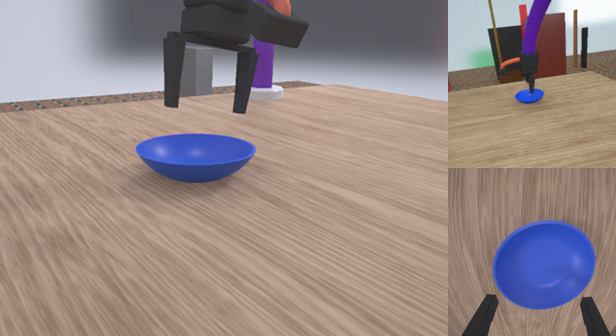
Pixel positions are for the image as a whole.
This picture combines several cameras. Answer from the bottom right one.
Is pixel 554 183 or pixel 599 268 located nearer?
pixel 554 183

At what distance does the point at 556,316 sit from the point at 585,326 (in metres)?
0.113

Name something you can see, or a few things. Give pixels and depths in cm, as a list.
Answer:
- bowl [544,264]: 15.1 cm

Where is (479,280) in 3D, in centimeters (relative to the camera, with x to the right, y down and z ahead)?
(-7.7, 4.1, 16.0)

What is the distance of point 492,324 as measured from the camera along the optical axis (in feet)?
0.680

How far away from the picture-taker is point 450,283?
160 millimetres

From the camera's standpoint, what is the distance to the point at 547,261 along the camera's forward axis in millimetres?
149

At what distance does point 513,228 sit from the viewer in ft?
0.438

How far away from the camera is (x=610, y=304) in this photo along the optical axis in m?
0.214

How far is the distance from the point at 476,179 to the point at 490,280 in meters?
0.133

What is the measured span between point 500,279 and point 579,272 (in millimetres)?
100

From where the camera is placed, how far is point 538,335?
235 mm

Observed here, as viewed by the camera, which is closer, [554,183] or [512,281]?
[554,183]

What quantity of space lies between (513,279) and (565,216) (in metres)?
0.101

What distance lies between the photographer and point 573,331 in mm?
246

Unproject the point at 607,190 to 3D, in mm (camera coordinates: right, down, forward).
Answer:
(95, -81, 117)

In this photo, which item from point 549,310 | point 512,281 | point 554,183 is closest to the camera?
point 554,183

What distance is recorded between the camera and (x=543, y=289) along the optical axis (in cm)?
16.3
